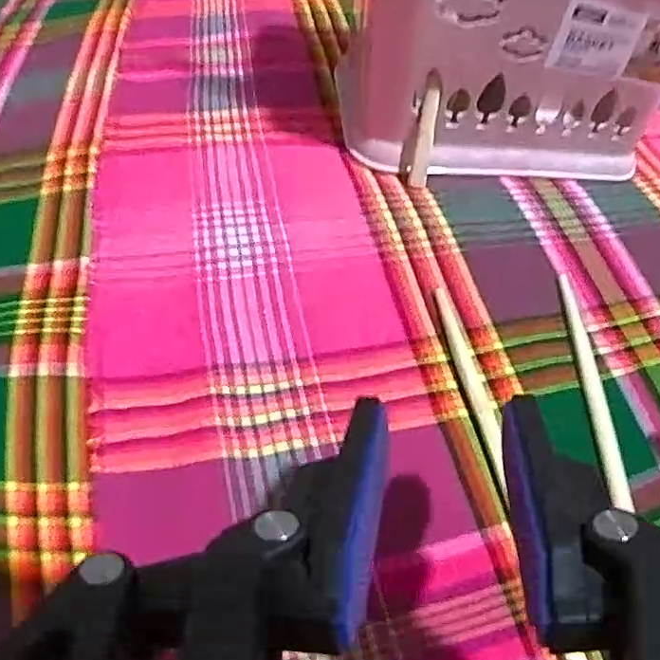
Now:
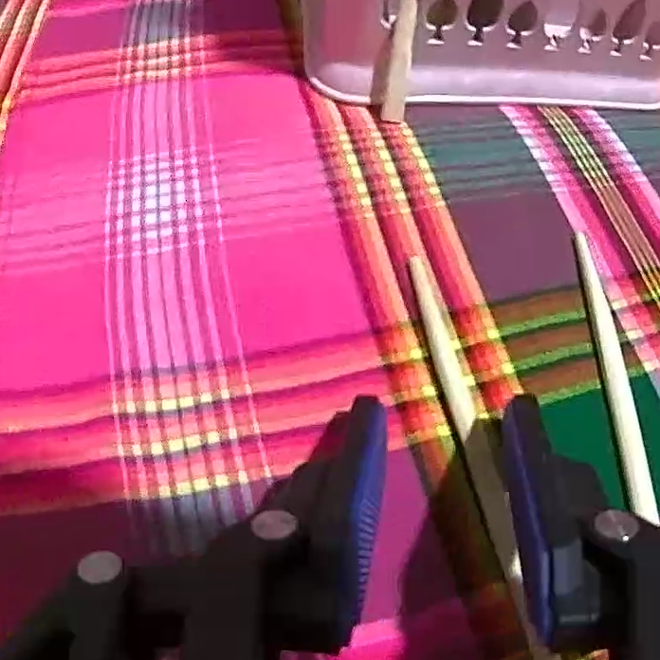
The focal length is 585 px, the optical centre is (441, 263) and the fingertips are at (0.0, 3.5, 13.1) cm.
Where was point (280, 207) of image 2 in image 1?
[335, 248]
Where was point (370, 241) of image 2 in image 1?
[405, 276]
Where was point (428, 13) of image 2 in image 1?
[447, 103]
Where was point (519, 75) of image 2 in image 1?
[515, 152]
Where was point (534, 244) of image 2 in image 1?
[527, 282]
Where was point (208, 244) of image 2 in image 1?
[280, 273]
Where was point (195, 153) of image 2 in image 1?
[264, 204]
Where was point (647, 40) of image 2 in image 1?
[617, 123]
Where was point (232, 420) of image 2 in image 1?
[305, 401]
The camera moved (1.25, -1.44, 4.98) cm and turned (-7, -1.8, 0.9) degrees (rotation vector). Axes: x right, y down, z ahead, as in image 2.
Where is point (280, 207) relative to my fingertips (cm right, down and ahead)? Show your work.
Same point in image 1: (335, 248)
Lens distortion: small
Without the rotation = (335, 248) rotated by (7, 1.8, -0.9) degrees = (352, 178)
Parallax in x = 352 - 280 = 72 px
Pixels from centre = 352 - 441 = -89 px
Depth = (focal length * move right - pixels from centre * move ahead) / parallax = (585 * 1.25 - (-89) * 4.98) / 72 = (731.25 - (-443.22)) / 72 = 1174.47 / 72 = 16.3 cm
Right of the camera ≈ -4.6 cm
Down from the camera ≈ -1.6 cm
Offset = (right, down, depth) - fingertips = (-4.6, -1.6, 16.3) - (0.0, 3.5, 13.1) = (-4.6, -5.1, 3.2) cm
Between the fingers? no
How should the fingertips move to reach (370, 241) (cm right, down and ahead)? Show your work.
Same point in image 1: (405, 276)
Lens distortion: small
Without the rotation = (405, 276) rotated by (7, 1.8, -0.9) degrees = (423, 205)
Parallax in x = 423 - 370 = 53 px
Pixels from centre = 423 - 441 = -18 px
Depth = (focal length * move right - pixels from centre * move ahead) / parallax = (585 * 1.25 - (-18) * 4.98) / 53 = (731.25 - (-89.64)) / 53 = 820.89 / 53 = 15.5 cm
Right of the camera = (x - centre x) * depth / focal length = (370 - 441) * 15.5 / 585 = -1.9 cm
Down from the camera = (y - centre y) * depth / focal length = (241 - 263) * 15.5 / 585 = -0.6 cm
Offset = (right, down, depth) - fingertips = (-1.9, -0.6, 15.5) - (0.0, 3.5, 13.1) = (-1.9, -4.1, 2.4) cm
Between the fingers? no
